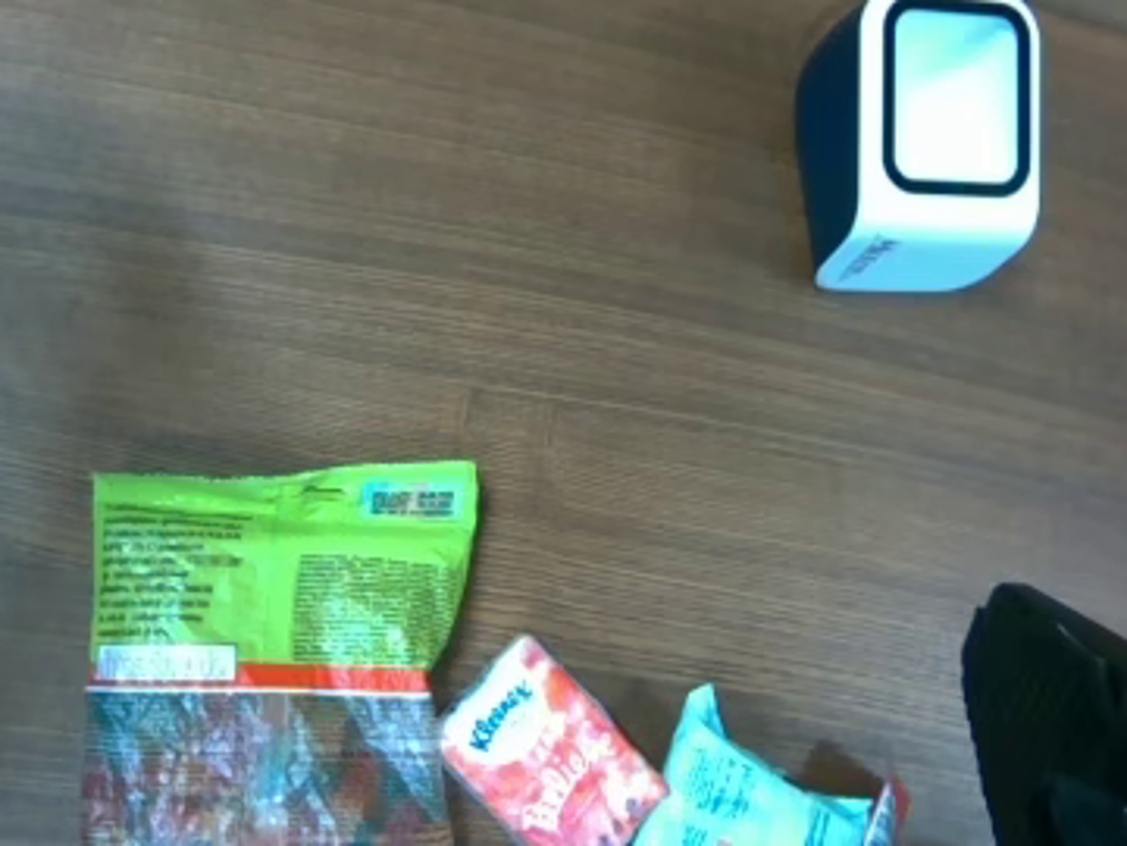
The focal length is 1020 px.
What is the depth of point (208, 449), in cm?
40.1
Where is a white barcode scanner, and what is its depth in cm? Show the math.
Pixel: (918, 89)
Edge pixels: (806, 66), (1038, 133)
Size in pixels = sqrt((1038 - 806)^2 + (133 - 66)^2) = 241 px
Physical size ≈ 10.3 cm
Depth = focal length * physical size / size in pixels = 1020 * 10.3 / 241 = 43.6 cm
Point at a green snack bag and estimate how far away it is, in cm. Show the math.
Pixel: (280, 581)
Edge pixels: (92, 651), (436, 651)
Size in pixels = 436 - 92 = 344 px
Physical size ≈ 12.0 cm
Depth = focal length * physical size / size in pixels = 1020 * 12.0 / 344 = 35.6 cm
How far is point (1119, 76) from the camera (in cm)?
56.1
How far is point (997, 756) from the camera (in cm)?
9.0
